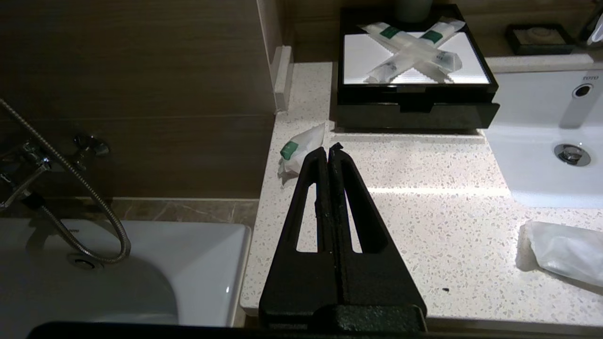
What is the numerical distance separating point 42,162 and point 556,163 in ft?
3.18

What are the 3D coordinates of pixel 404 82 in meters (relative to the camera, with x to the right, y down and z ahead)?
(0.144, -0.129, 0.428)

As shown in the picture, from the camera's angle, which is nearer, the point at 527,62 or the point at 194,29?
the point at 194,29

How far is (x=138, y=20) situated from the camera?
0.40 metres

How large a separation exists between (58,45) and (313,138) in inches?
15.51

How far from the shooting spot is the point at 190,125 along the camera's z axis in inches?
21.65

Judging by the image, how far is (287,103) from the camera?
512 millimetres

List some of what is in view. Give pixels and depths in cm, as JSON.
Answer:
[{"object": "bathtub", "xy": [118, 269], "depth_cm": 67.6}]

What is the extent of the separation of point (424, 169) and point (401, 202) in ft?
0.22

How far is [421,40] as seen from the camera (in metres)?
0.47

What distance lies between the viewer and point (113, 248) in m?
0.65

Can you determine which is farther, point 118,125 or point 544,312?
point 118,125

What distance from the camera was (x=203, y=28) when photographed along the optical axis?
0.41 metres

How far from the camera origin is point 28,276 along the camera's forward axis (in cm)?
72.2

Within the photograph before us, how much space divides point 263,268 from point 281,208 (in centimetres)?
8.1

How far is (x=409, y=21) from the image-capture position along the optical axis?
0.54 meters

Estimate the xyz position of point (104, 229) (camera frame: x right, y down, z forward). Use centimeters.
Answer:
(-43.8, 12.2, 67.7)
